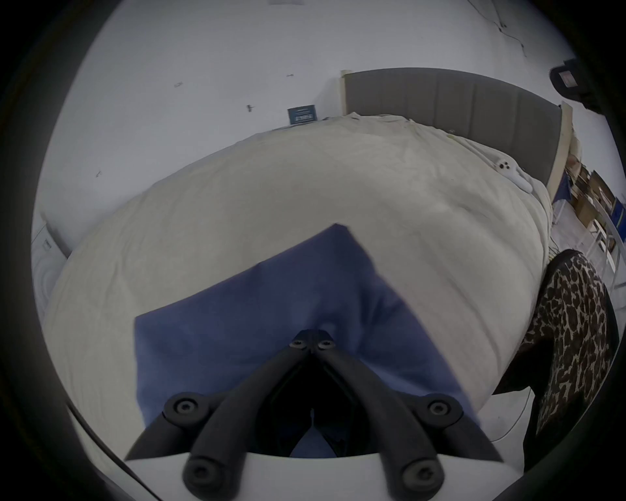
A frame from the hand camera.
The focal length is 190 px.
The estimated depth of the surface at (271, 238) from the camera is 22.7 centimeters.
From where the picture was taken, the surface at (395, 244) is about 19.9 centimeters away.
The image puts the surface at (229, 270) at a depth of 19.8 centimeters.
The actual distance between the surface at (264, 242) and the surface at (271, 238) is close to 1.0 centimeters.
